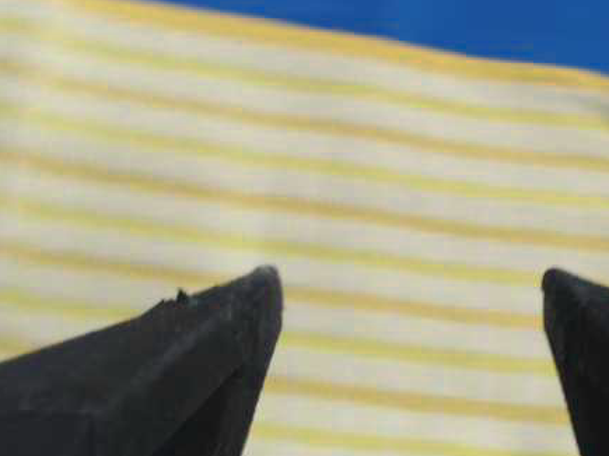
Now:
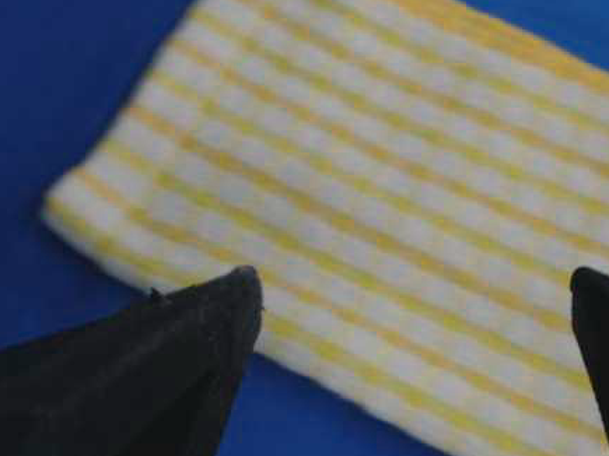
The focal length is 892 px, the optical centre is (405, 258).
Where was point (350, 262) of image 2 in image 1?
out of view
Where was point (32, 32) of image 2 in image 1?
out of view
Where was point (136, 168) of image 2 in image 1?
out of view
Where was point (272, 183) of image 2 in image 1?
out of view
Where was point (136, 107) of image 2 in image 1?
out of view
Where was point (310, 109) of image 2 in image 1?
out of view
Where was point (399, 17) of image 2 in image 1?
out of view
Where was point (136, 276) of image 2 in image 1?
out of view
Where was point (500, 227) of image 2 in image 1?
out of view
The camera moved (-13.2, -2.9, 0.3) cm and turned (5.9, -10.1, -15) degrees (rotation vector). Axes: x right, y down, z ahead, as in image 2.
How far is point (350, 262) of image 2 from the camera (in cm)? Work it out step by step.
In image 1: out of view, so can't triangulate
Depth by eye ~ 26.9 cm
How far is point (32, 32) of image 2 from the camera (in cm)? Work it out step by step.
In image 1: out of view, so can't triangulate
Depth by eye ~ 28.6 cm
